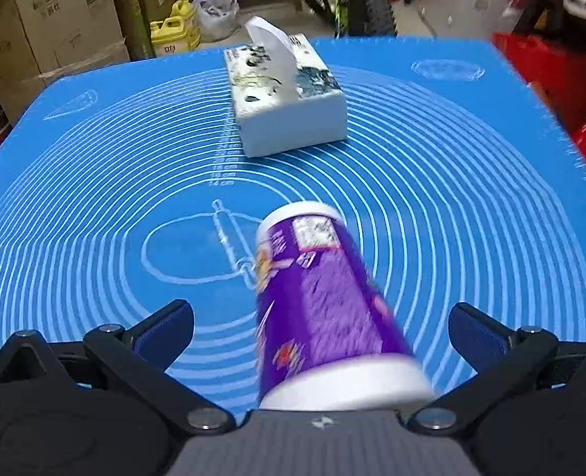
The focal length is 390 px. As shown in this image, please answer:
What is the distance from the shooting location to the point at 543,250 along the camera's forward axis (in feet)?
0.769

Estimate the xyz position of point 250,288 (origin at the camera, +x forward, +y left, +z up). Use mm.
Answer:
(245, 27, -32)

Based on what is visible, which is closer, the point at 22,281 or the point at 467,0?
the point at 22,281

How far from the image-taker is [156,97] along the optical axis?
0.411m

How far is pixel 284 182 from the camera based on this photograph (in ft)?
0.985

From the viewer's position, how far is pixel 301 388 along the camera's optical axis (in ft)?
0.424

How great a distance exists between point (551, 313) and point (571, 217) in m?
0.095

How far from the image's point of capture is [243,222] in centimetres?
28.0

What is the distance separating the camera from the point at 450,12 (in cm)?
118.7

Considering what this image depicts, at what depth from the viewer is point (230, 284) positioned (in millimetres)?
248

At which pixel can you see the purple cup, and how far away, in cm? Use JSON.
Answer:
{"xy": [323, 304], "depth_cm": 15.6}

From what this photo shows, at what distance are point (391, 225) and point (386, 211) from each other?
0.52 inches

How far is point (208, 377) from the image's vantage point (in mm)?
209

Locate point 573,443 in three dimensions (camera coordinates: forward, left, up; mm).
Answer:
(44, -44, -34)

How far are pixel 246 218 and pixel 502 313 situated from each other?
18.6cm

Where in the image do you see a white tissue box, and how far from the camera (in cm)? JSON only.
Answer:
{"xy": [286, 103], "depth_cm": 28.6}

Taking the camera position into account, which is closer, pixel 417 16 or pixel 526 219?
pixel 526 219

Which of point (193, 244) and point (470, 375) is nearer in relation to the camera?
point (470, 375)

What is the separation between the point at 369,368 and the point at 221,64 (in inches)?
16.64
